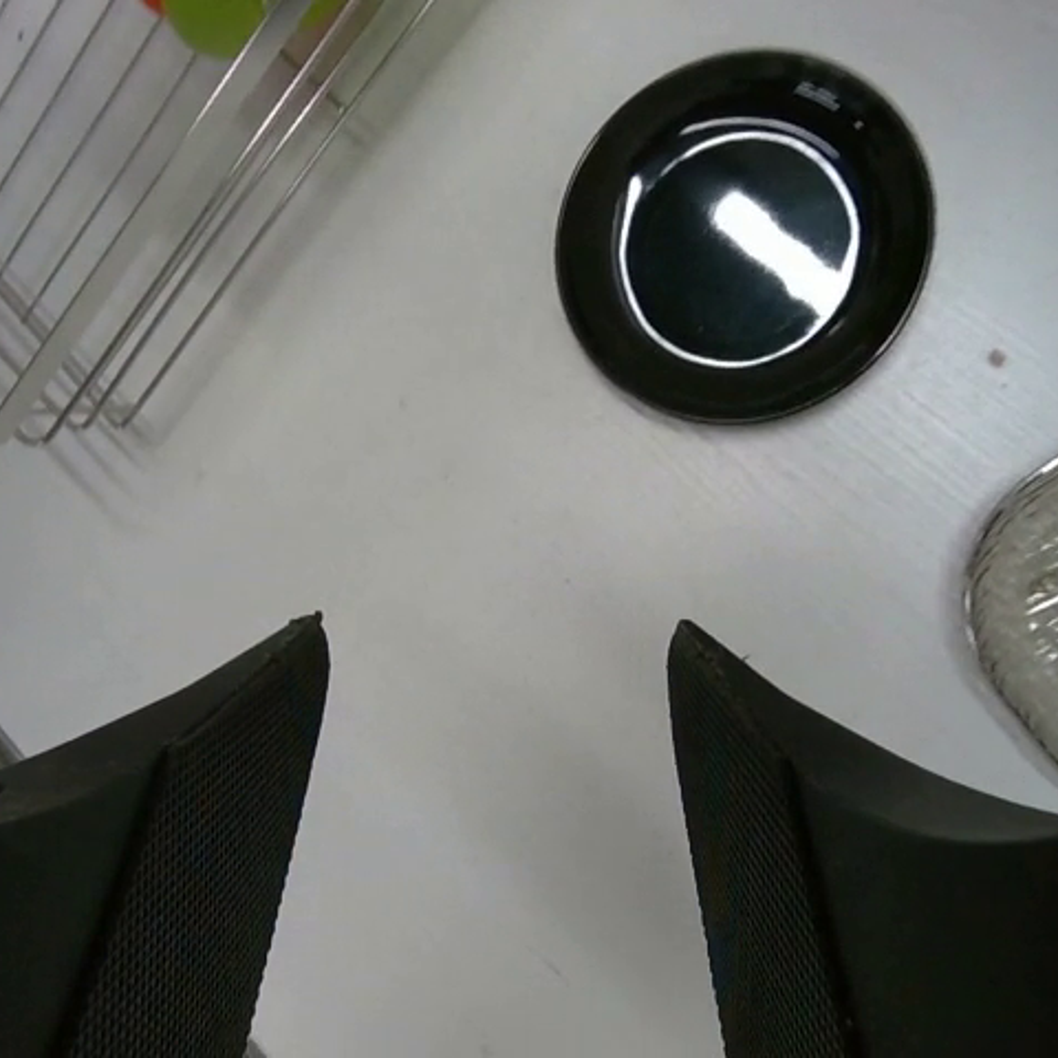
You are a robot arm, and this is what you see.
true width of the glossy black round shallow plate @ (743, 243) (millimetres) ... 150
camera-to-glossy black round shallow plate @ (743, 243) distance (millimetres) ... 360
